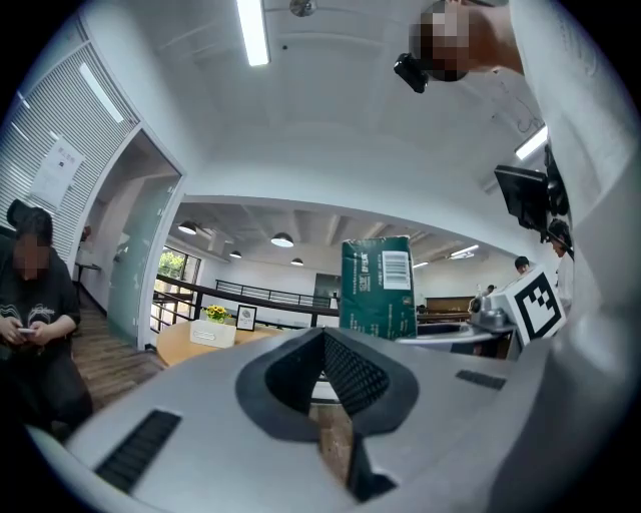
Question: how far away is the surface at 224,196 from the camera in this shot
No need to be exact.
Answer: 5 feet.

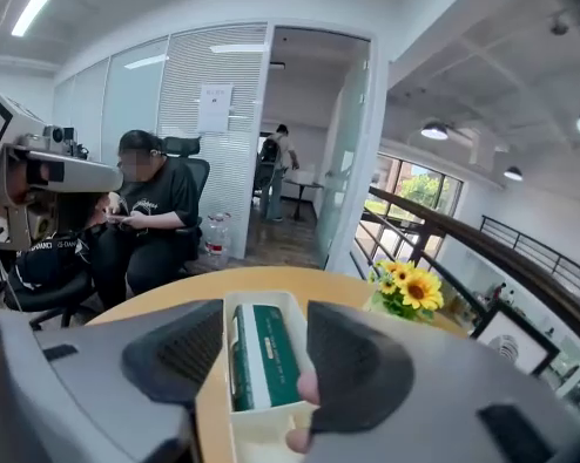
Question: how far away is the surface at 272,178 from the camera in this shot
No need to be exact.
Answer: 8 feet.

